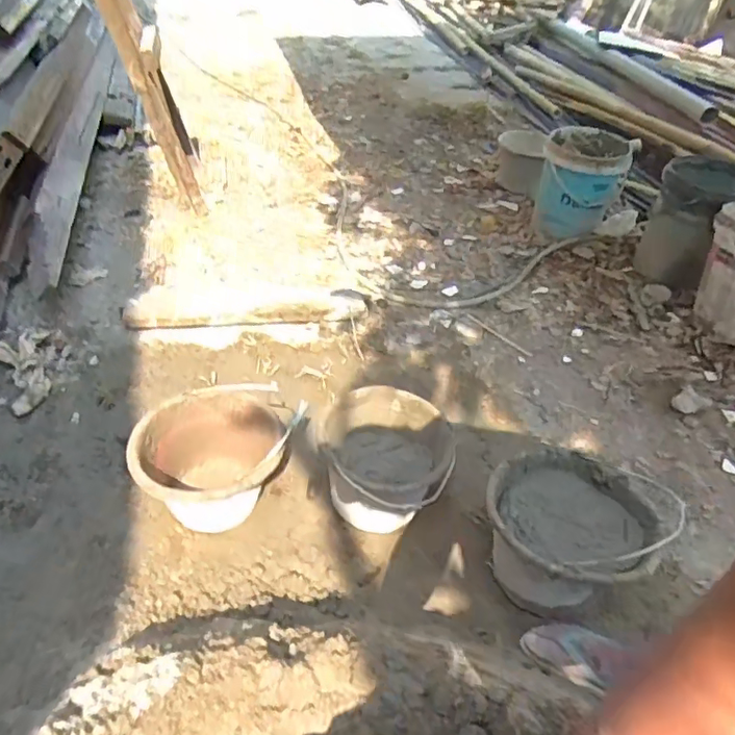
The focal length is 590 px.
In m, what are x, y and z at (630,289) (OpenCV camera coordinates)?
(0.939, -0.277, 2.102)

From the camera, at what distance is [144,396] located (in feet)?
5.189

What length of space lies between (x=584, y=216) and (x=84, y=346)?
1844 millimetres

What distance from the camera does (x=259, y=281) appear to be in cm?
211.5

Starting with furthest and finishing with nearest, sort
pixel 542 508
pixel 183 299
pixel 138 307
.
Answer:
pixel 183 299 → pixel 138 307 → pixel 542 508

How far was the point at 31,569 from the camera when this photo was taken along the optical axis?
3.942 feet

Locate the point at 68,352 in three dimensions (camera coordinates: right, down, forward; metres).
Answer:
(-0.871, -0.044, 1.713)

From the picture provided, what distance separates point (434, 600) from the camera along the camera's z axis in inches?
45.12

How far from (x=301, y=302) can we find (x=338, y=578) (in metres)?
1.010

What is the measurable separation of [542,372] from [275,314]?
2.773ft

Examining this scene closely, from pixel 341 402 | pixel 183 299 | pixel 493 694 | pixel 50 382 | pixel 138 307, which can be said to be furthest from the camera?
pixel 183 299

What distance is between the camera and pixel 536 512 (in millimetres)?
1114

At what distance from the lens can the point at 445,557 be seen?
1229 millimetres

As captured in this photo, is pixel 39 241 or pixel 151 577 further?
pixel 39 241

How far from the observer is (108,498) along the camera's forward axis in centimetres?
132.5

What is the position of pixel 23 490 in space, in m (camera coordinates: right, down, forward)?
(-0.786, 0.282, 1.345)

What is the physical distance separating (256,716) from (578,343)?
145.3 centimetres

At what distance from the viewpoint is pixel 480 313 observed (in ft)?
6.558

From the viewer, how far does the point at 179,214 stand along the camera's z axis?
7.880 feet

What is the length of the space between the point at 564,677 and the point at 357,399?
0.653m

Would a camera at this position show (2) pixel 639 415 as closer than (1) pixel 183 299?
Yes

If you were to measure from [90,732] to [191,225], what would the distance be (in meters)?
1.987

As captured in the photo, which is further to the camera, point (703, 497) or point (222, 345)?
point (222, 345)
